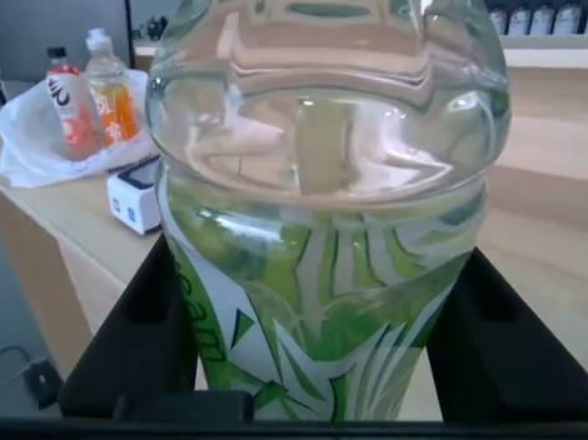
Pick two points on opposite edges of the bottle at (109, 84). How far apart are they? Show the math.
True span ≈ 6.7 cm
Edge pixels: (90, 90), (127, 79)
Span in the image = sqrt((127 - 90)^2 + (90 - 79)^2) = 39 px
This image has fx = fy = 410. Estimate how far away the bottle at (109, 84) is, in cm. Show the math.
Depth = focal length * true span / span in the image = 410 * 6.7 / 39 = 70.4 cm
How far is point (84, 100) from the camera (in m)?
0.793
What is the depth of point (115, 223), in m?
0.548
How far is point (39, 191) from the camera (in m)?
0.687
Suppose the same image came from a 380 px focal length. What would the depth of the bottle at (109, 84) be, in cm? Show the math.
Depth = focal length * true span / span in the image = 380 * 6.7 / 39 = 65.3 cm
